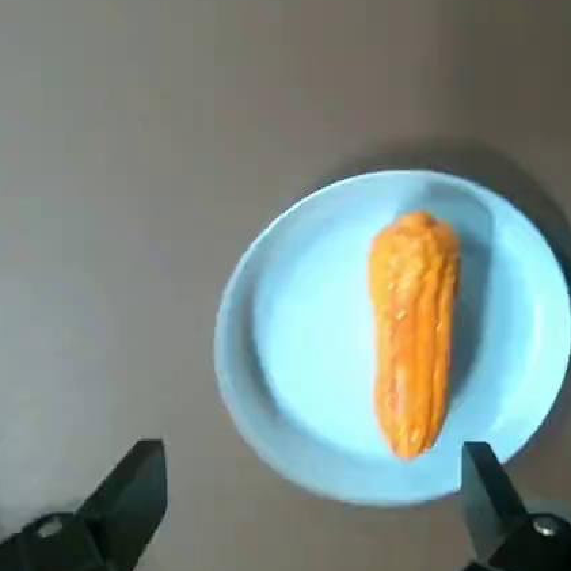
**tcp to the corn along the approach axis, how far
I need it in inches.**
3.6

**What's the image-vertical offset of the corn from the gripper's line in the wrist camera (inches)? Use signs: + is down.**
-0.5

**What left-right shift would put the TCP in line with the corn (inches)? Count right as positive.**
1.5

